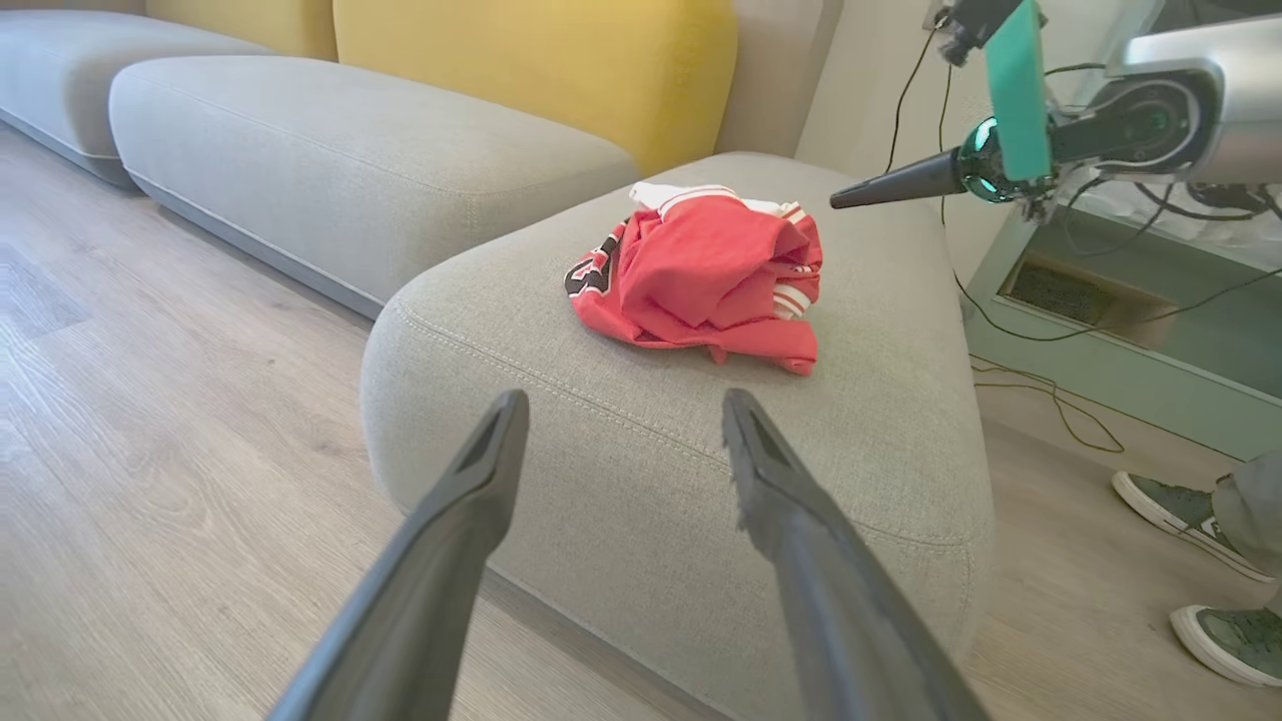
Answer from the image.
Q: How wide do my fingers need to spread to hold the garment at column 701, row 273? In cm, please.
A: 11.6 centimeters
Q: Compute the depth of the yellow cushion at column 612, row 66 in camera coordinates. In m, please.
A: 1.029 meters
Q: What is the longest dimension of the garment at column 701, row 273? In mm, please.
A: 183 millimeters
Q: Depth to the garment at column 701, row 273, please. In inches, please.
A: 12.8 inches
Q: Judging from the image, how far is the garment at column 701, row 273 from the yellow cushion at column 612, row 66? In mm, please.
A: 895 millimeters
